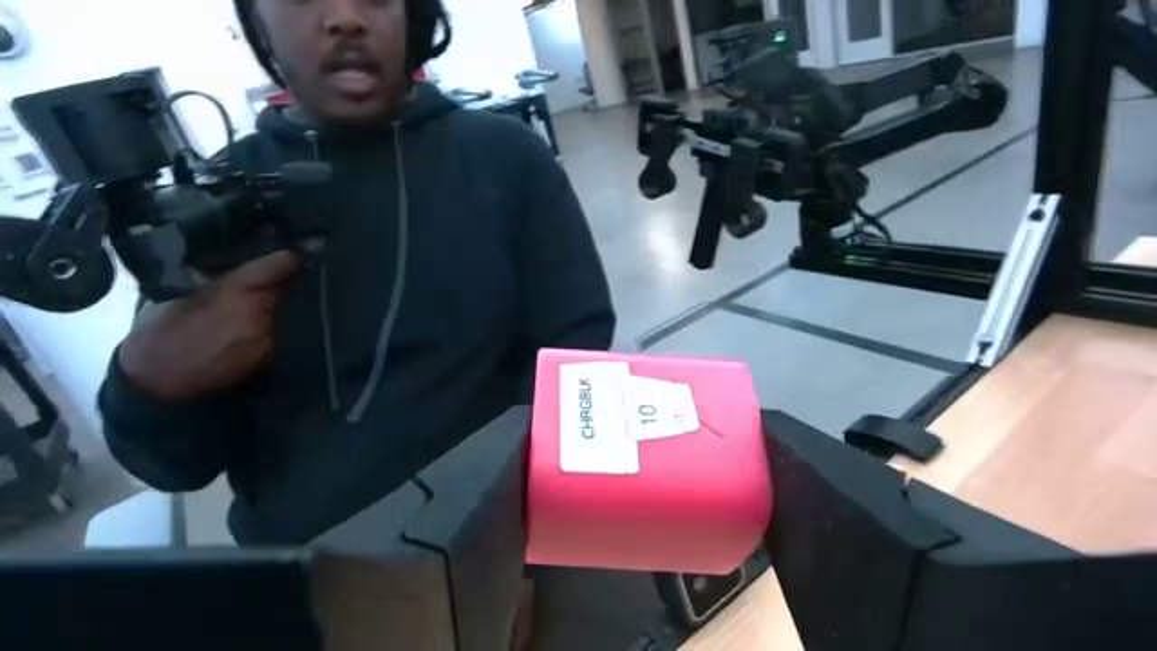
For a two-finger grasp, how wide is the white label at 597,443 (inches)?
0.4 in
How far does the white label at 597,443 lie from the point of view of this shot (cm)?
9.2 cm
